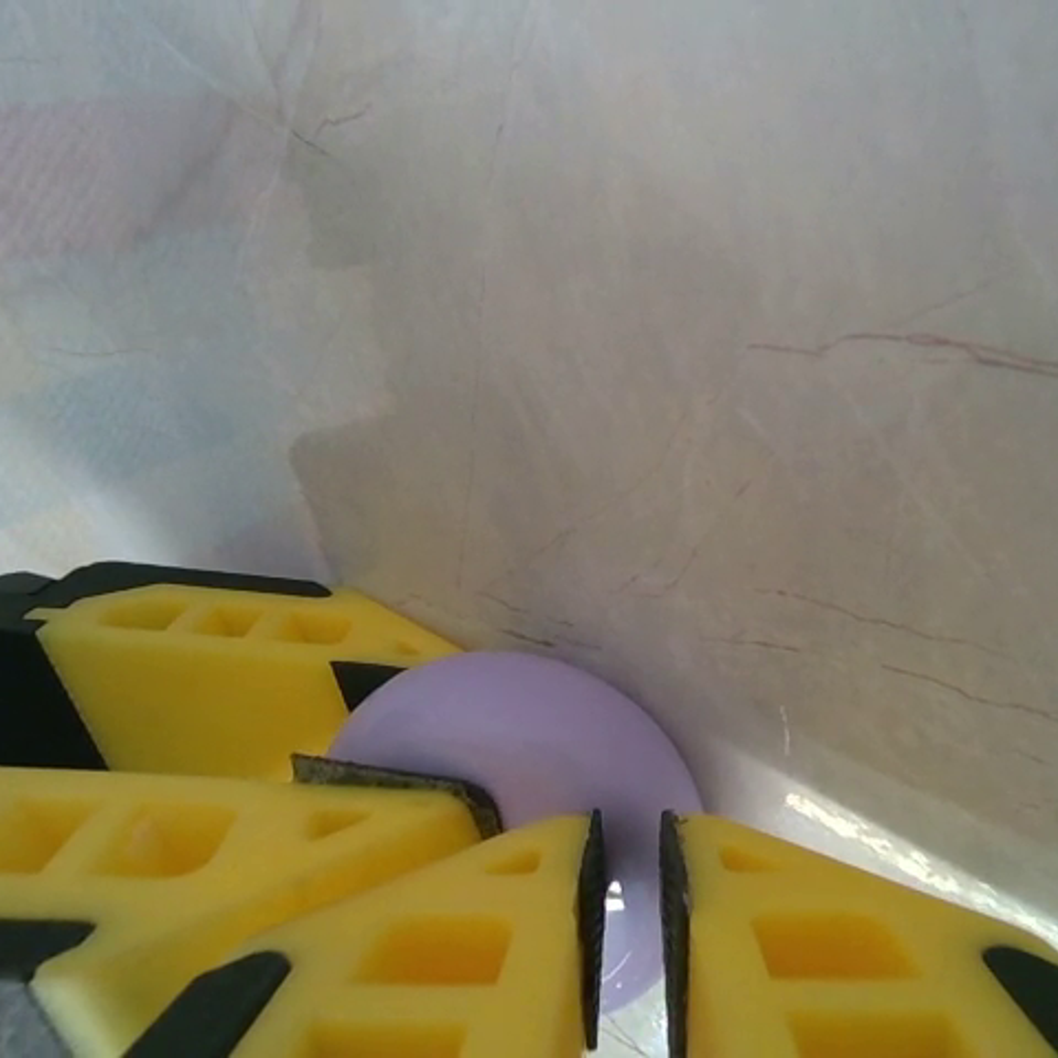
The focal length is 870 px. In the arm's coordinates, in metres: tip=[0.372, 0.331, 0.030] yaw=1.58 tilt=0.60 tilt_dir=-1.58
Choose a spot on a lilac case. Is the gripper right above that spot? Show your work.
Lilac case: pixel (516, 715)
Spot straight below the gripper: (653, 831)
Gap right in the picture ≈ -0.018 m
Gap up in the picture ≈ 0.010 m
Picture right, in the arm's axes = (cos(yaw), sin(yaw)) = (cos(1.58), sin(1.58)) = (-0.009, 1.000)
Picture up, in the arm's axes = (-sin(yaw), cos(yaw)) = (-1.000, -0.009)
Move = gap right × picture right + gap up × picture up = -0.018 × (-0.009, 1.000) + 0.010 × (-1.000, -0.009) = (-0.010, -0.018) m
Goal = tip + move = (0.372, 0.331) + (-0.010, -0.018) = (0.362, 0.313) m
Distance to move = √((-0.010)² + (-0.018)²) = 0.021 m
Lined up (within 0.02 m)? 0.021 ≥ 0.02, so no
